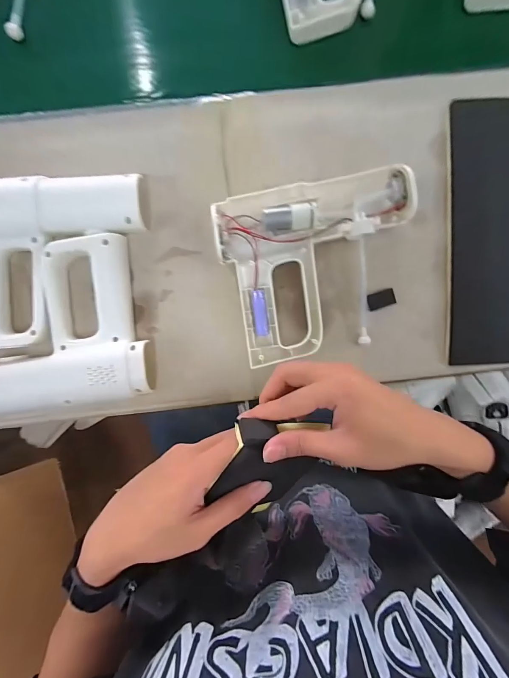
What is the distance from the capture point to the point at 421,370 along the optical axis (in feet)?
1.30

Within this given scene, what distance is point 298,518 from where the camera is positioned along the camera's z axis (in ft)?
1.07

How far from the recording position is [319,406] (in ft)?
0.81

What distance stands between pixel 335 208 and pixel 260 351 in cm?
17.7

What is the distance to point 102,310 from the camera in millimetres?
371

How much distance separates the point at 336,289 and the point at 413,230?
0.349ft

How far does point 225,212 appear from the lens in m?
0.37

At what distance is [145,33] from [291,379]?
52.4 cm

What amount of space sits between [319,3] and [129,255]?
13.48 inches

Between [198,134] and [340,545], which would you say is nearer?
[340,545]

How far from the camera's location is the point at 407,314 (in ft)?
1.26

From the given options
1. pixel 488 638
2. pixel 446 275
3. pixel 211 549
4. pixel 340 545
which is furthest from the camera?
pixel 446 275

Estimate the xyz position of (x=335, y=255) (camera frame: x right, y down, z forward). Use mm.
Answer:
(95, -97, 387)

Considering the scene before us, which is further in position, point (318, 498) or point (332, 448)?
point (318, 498)

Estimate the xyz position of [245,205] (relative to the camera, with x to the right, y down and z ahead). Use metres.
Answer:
(-0.009, -0.147, 0.368)

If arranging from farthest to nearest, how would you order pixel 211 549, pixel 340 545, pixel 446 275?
1. pixel 446 275
2. pixel 211 549
3. pixel 340 545

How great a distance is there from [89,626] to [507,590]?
14.48 inches

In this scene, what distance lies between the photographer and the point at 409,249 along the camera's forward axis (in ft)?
1.24

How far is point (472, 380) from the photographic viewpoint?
2.385 feet

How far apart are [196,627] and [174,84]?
67.2 cm

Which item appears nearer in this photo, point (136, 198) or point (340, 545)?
point (340, 545)

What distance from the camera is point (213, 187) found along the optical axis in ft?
1.25

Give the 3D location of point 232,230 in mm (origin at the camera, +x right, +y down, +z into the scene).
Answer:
(-24, -118, 367)
